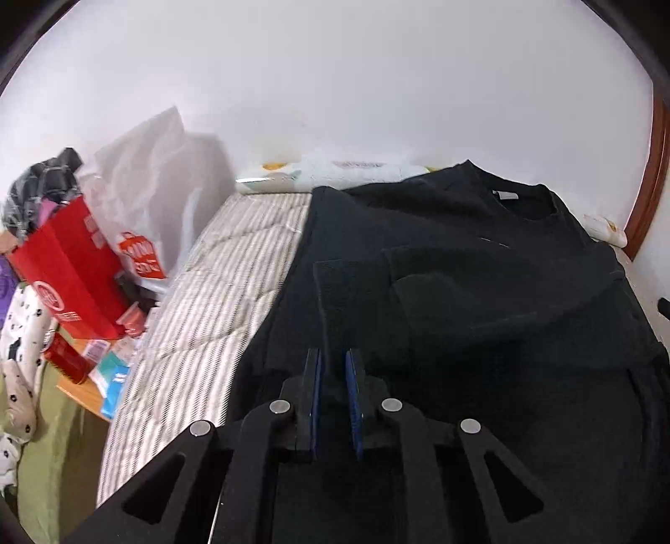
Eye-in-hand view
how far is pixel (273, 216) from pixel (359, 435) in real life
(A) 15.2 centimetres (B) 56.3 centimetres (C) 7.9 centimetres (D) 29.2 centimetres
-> D
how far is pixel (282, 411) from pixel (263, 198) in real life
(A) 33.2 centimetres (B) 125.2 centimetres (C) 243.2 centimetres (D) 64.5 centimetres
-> A
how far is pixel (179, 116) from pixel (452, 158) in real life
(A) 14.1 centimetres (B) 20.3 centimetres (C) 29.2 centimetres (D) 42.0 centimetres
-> D
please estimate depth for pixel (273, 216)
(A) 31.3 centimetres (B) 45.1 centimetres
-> A
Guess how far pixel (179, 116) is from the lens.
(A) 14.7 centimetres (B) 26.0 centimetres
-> B
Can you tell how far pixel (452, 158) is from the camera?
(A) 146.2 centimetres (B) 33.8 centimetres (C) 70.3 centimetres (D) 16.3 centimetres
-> B
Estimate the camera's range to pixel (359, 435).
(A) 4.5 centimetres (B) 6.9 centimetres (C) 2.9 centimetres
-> B
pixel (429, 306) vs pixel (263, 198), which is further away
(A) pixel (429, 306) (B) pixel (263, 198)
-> B
